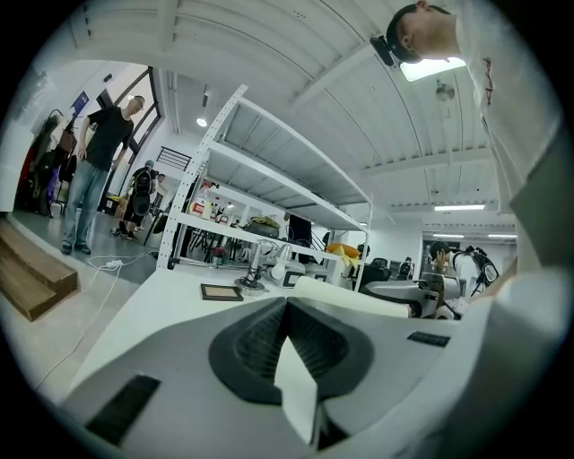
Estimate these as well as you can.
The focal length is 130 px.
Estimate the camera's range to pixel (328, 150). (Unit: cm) 202.7 cm
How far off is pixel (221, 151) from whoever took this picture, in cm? 61.1 cm
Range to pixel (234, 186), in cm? 119.2 cm
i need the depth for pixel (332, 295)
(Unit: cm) 16.6 cm
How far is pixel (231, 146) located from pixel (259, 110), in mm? 570 mm
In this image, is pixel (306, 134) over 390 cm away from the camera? no
